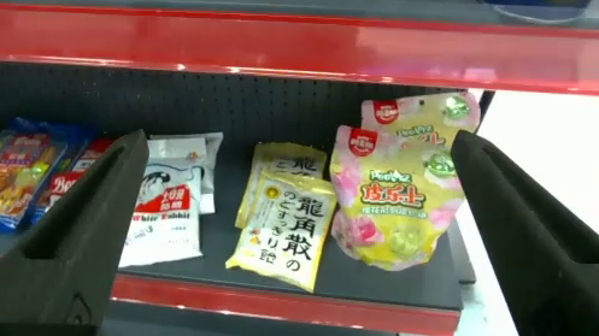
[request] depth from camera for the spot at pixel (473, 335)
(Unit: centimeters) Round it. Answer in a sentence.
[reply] I'd say 103 cm.
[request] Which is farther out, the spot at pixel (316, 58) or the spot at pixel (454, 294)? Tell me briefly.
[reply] The spot at pixel (454, 294).
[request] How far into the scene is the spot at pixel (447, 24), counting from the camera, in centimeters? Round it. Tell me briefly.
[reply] Somewhere near 25 cm.
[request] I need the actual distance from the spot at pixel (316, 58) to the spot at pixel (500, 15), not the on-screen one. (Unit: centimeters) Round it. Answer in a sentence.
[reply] They're about 11 cm apart.
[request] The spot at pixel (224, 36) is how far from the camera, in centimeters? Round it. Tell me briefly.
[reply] Close to 25 cm.
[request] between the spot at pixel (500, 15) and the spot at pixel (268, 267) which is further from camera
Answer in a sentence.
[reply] The spot at pixel (268, 267) is farther.
